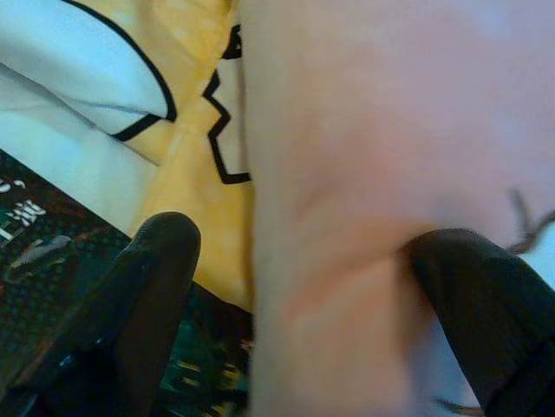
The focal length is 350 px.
### Am I right that point [174, 44] is closer to the camera than point [408, 308], or not?
no

### Point [503, 343] is how far from the camera? Report lengths in millimetres.
about 66 millimeters

### distance camera point [393, 233]
Report lengths in millimetres.
about 101 millimeters

